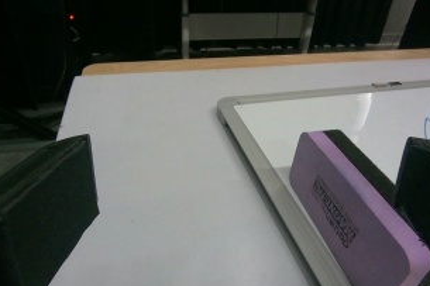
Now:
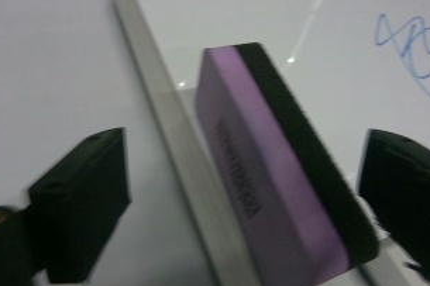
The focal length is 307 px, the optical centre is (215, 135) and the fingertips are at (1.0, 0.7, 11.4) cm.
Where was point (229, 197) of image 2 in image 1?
[326, 240]
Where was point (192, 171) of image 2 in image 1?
[294, 221]
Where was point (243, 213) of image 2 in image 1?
[340, 245]
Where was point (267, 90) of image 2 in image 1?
[350, 156]
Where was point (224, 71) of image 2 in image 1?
[319, 144]
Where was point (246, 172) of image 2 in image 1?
[342, 210]
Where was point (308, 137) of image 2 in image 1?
[386, 183]
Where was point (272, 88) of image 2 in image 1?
[354, 154]
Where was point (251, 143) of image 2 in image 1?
[347, 185]
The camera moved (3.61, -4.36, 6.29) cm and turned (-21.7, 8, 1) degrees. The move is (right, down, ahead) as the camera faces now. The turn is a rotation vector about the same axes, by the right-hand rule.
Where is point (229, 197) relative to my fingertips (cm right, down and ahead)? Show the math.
Match in image 1: (326, 240)
Lens distortion: small
Without the rotation = (326, 240) rotated by (21.7, -8, -1) degrees = (276, 117)
Shift in y = 117 - 197 = -80 px
Pixels from centre = 117 - 135 = -18 px
Depth = (focal length * move down - pixels from centre * move ahead) / shift = (307 * (-4.36) - (-18) * 6.29) / (-80) = (-1338.52 - (-113.22)) / (-80) = -1225.3 / (-80) = 15.3 cm
Right of the camera = (x - centre x) * depth / focal length = (229 - 215) * 15.3 / 307 = 0.7 cm
Down from the camera = (y - centre y) * depth / focal length = (197 - 135) * 15.3 / 307 = 3.1 cm
Offset = (right, down, depth) - fingertips = (0.7, 3.1, 15.3) - (1.0, 0.7, 11.4) = (-0.3, 2.4, 3.9) cm
Between the fingers? no
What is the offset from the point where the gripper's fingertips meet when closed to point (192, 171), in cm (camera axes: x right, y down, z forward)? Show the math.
Match in image 1: (294, 221)
Lens distortion: small
Without the rotation = (294, 221) rotated by (21.7, -8, -1) degrees = (248, 101)
Shift in y = 101 - 171 = -70 px
Pixels from centre = 101 - 135 = -34 px
Depth = (focal length * move down - pixels from centre * move ahead) / shift = (307 * (-4.36) - (-34) * 6.29) / (-70) = (-1338.52 - (-213.86)) / (-70) = -1124.66 / (-70) = 16.1 cm
Right of the camera = (x - centre x) * depth / focal length = (192 - 215) * 16.1 / 307 = -1.2 cm
Down from the camera = (y - centre y) * depth / focal length = (171 - 135) * 16.1 / 307 = 1.9 cm
Offset = (right, down, depth) - fingertips = (-1.2, 1.9, 16.1) - (1.0, 0.7, 11.4) = (-2.2, 1.2, 4.7) cm
Between the fingers? no
